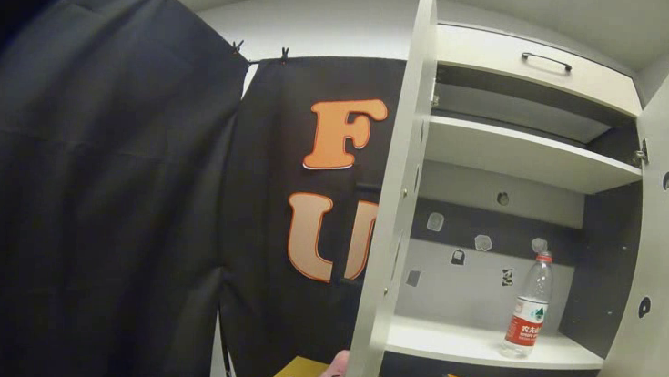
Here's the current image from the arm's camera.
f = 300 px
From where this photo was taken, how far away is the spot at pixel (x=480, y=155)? Around 639 millimetres.
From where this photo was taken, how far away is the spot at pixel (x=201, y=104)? Around 972 millimetres.
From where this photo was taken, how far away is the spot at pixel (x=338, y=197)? Around 1028 millimetres.
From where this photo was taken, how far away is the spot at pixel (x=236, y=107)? Around 1198 millimetres.
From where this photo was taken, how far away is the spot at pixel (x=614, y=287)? Around 368 millimetres.
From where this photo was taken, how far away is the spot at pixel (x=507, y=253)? Around 656 millimetres.
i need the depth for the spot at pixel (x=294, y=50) Around 1378 millimetres.
